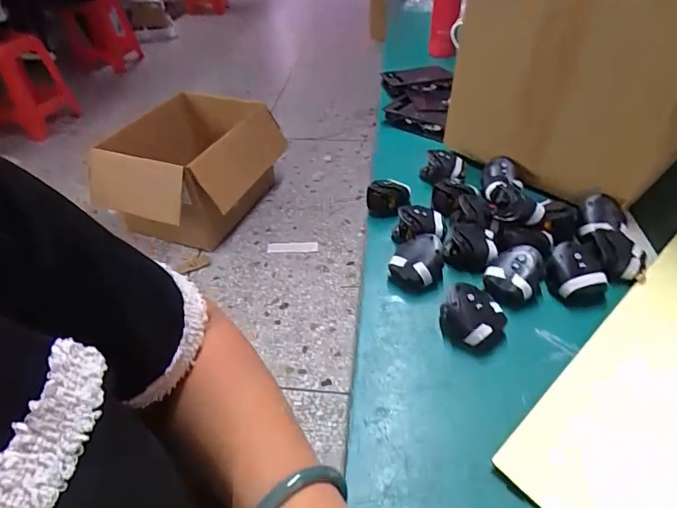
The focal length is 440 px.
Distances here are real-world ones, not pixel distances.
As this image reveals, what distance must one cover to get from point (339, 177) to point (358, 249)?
532 millimetres

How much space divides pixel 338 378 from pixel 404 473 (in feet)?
3.023

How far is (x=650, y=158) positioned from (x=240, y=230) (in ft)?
4.704

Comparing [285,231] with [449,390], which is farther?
[285,231]

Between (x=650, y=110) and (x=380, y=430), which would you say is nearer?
(x=380, y=430)

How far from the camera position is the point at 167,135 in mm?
1750

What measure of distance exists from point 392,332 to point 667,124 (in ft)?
1.249

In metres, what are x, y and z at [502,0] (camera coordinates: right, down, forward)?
(0.173, -0.267, 0.460)

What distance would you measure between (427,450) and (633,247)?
315mm

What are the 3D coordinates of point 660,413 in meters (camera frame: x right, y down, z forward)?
(0.316, 0.156, 0.429)

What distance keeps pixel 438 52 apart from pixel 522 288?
0.726 m

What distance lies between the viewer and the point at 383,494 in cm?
32.8

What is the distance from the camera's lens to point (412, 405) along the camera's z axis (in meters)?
0.382

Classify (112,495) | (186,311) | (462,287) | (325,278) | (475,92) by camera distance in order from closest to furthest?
(112,495)
(186,311)
(462,287)
(475,92)
(325,278)

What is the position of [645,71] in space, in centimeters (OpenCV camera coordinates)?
(30.4, -18.0, 43.2)

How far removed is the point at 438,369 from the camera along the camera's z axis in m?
0.410

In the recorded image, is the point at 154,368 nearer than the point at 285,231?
Yes

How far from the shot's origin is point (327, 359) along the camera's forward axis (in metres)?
1.290

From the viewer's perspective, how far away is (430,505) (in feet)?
1.051

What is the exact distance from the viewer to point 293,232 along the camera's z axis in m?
1.779

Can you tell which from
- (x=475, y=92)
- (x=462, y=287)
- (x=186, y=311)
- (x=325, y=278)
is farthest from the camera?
(x=325, y=278)

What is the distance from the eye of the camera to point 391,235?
559 millimetres

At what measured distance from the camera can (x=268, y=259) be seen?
5.408ft
